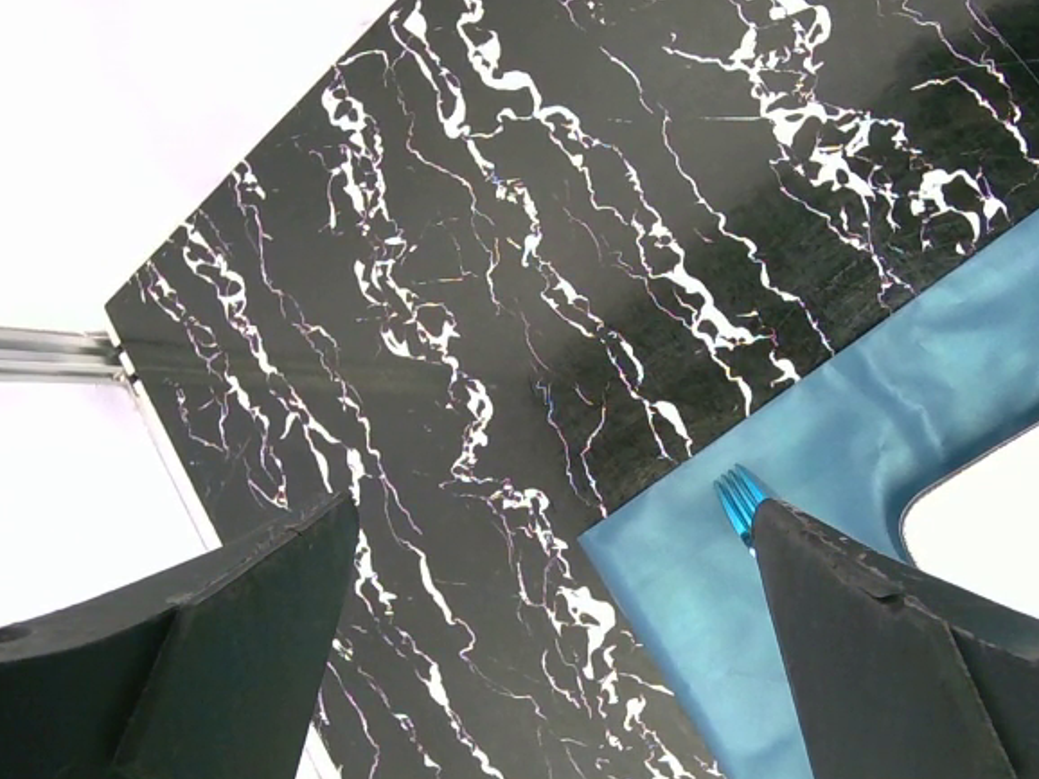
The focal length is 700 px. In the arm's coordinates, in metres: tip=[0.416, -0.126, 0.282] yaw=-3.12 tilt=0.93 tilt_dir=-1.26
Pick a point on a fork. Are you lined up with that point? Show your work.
Fork: at (737, 490)
Going straight down, the gripper lands at: (721, 464)
Gap right in the image ≈ 0.010 m
Gap up in the image ≈ -0.014 m
Image right, in the arm's axes = (cos(yaw), sin(yaw)) = (cos(-3.12), sin(-3.12)) = (-1.000, -0.022)
Image up, in the arm's axes = (-sin(yaw), cos(yaw)) = (0.022, -1.000)
Move = gap right * image right + gap up * image up = 0.010 * (-1.000, -0.022) + (-0.014) * (0.022, -1.000) = (-0.010, 0.014) m
New position = tip + move = (0.416, -0.126) + (-0.010, 0.014) = (0.406, -0.112) m
Distance to move = sqrt((-0.010)^2 + 0.014^2) = 0.017 m
Lined up (within 0.02 m)? 0.017 < 0.02, so yes
